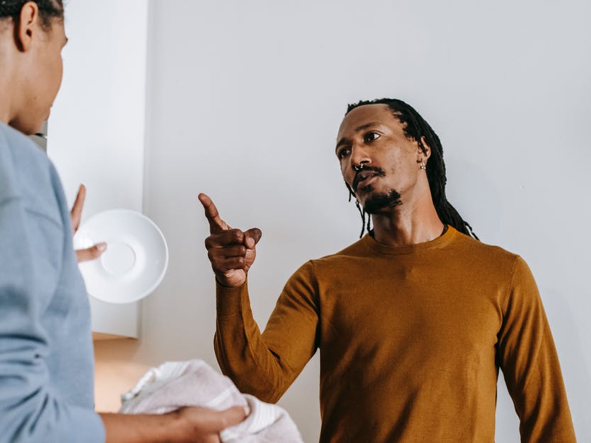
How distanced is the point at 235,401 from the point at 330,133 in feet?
4.72

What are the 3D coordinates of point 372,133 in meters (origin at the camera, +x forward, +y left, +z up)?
(1.86, -0.18, 0.21)

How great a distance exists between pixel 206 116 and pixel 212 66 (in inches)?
6.7

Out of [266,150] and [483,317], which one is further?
[266,150]

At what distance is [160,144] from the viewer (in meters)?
2.50

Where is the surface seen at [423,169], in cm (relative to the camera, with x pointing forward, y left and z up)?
(190, -31, 13)

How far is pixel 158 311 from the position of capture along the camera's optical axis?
7.77 ft

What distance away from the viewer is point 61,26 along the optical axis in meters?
0.90

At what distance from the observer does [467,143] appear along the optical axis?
200cm

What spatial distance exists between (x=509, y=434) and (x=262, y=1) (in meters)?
1.47

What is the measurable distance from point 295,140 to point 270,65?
277 millimetres

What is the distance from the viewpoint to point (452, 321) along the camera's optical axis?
1.65 meters

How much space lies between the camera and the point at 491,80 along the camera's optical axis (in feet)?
6.62

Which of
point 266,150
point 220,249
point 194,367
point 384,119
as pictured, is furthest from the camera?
point 266,150

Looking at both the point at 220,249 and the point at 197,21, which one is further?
the point at 197,21

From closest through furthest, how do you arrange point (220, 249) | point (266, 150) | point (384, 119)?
point (220, 249) → point (384, 119) → point (266, 150)

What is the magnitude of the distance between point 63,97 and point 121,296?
0.67m

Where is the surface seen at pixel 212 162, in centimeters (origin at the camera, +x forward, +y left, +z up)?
(238, 26, 18)

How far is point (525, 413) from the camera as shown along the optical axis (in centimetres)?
165

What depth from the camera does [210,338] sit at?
7.35 ft

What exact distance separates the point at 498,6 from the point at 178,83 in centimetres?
104

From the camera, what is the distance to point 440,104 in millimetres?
2050
